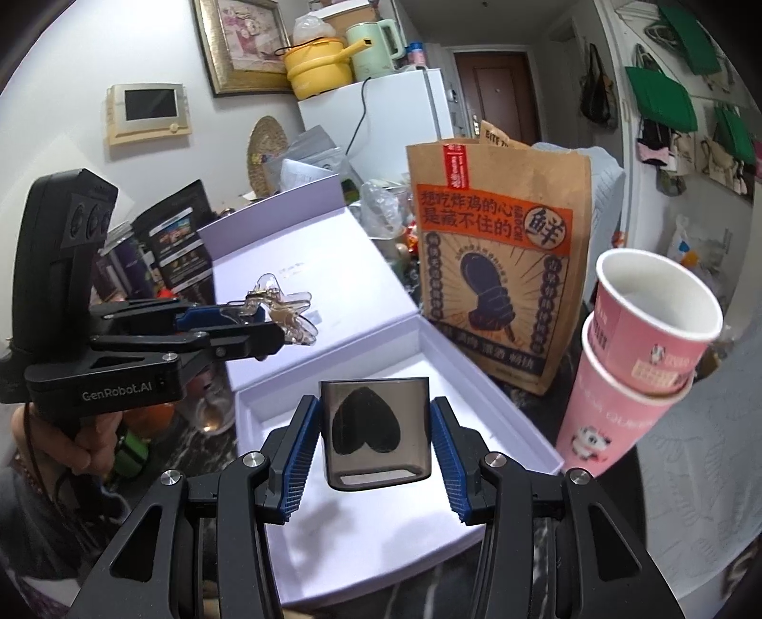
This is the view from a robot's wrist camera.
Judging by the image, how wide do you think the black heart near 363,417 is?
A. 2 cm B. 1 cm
A. 2 cm
